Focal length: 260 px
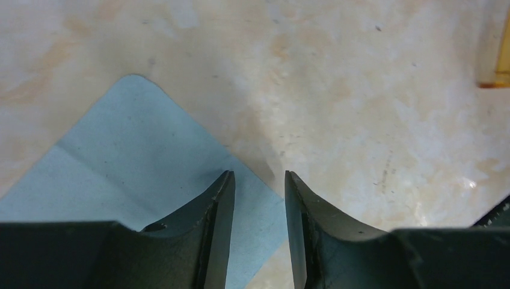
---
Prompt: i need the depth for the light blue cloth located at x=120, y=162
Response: 13.4 cm.

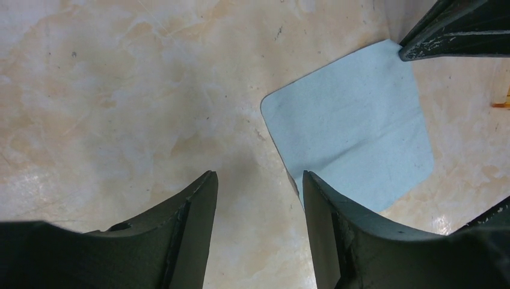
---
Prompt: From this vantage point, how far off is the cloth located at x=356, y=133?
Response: 20.7 cm.

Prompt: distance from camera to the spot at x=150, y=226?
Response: 7.3 cm.

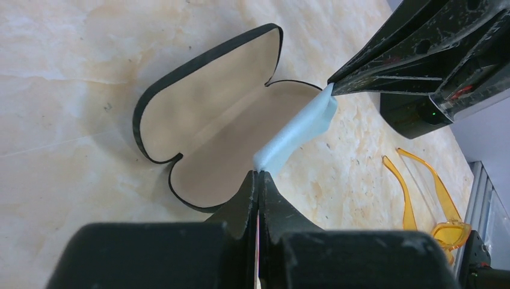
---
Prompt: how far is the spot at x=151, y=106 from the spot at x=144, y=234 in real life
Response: 12.7 cm.

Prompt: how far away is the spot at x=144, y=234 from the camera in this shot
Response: 3.3 cm.

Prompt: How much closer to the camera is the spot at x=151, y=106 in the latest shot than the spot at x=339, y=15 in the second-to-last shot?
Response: 4.4 cm.

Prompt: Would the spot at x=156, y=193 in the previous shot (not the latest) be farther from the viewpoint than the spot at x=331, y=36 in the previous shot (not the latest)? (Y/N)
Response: N.

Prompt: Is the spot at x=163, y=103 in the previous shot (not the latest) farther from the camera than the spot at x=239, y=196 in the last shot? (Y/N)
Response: Y.

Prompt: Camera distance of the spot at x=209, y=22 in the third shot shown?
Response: 24.2 cm.

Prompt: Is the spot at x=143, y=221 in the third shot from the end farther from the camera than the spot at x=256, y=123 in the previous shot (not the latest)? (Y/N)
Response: N.

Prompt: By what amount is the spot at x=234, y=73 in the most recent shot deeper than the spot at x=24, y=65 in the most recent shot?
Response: 6.2 cm.

